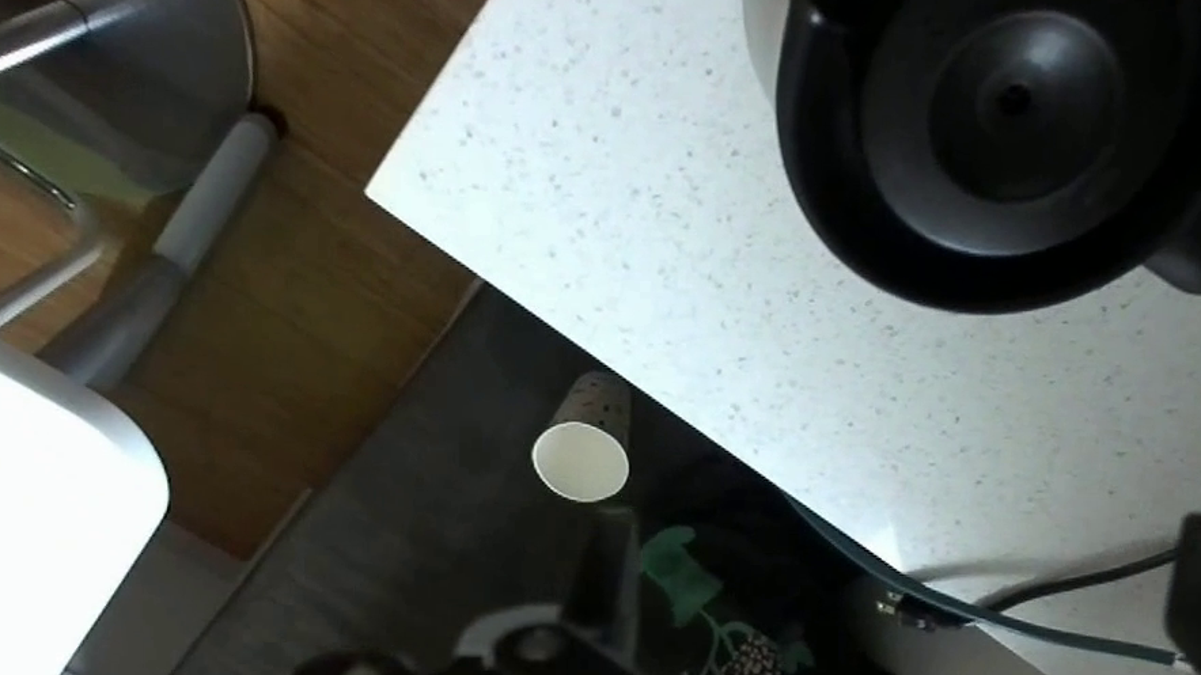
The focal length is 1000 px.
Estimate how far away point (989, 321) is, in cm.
50.6
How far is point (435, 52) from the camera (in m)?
1.333
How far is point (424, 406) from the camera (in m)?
1.020
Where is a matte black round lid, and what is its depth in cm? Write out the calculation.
Location: (1025, 79)
Endpoints: (862, 103), (1181, 103)
Span in the image = 1181 - 862 = 319 px
Real span ≈ 8.8 cm
Depth = focal length * real span / span in the image = 1000 * 8.8 / 319 = 27.6 cm
